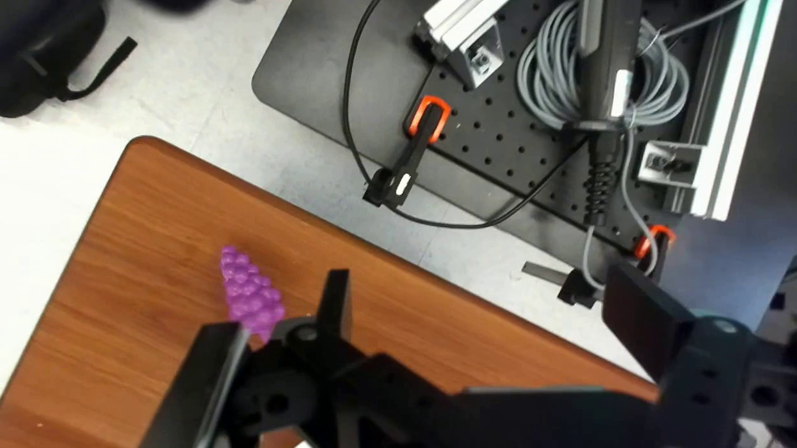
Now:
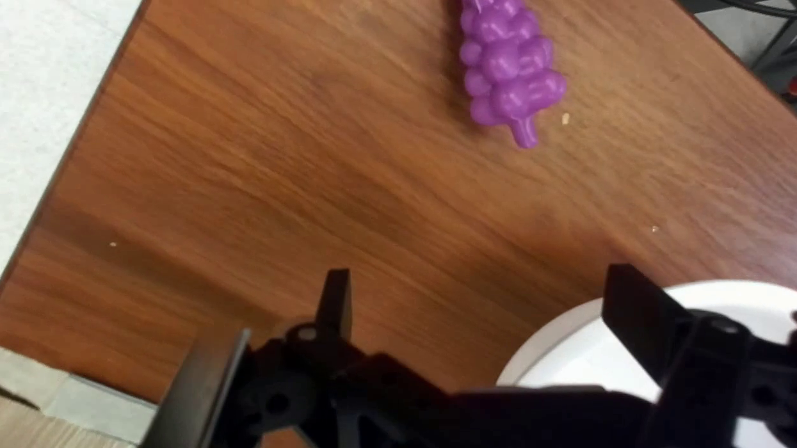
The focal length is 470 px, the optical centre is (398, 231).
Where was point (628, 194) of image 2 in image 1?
hidden
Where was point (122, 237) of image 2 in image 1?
[44, 420]
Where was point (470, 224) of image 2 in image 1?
hidden
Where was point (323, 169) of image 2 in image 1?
[163, 364]
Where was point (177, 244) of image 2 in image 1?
[78, 419]
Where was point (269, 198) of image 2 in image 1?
[132, 385]
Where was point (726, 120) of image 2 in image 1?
[406, 302]
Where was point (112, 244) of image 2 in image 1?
[39, 424]
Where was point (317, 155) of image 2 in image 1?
[158, 356]
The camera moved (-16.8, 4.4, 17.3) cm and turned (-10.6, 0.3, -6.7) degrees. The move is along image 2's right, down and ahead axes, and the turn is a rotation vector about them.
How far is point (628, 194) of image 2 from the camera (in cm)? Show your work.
Match in image 1: hidden, so can't triangulate
Depth: about 25.0 cm
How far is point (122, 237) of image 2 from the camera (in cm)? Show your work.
Match in image 1: (44, 420)
Lens distortion: small
Corrected for the turn = (44, 420) rotated by (10.6, -0.3, 6.7) degrees = (43, 286)
Disparity in x = 43 - 122 = -79 px
Pixels from centre = 43 - 398 = -355 px
Depth = (focal length * move right - pixels from centre * move ahead) / disparity = (470 * (-16.8) - (-355) * 17.3) / (-79) = (-7896 - (-6141.5)) / (-79) = -1754.5 / (-79) = 22.2 cm
